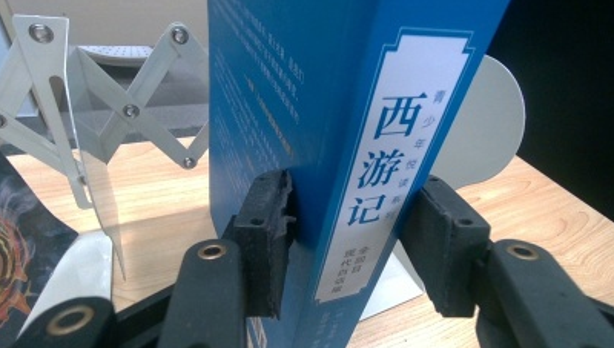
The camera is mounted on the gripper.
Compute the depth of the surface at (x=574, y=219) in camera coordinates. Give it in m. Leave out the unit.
0.369
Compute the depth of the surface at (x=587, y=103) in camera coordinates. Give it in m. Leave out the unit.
0.837
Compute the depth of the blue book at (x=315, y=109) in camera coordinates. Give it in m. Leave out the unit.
0.073
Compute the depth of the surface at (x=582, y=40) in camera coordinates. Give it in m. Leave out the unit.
0.868
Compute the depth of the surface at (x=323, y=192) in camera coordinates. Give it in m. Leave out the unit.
0.077
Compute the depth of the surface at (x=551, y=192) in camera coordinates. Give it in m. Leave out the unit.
0.405
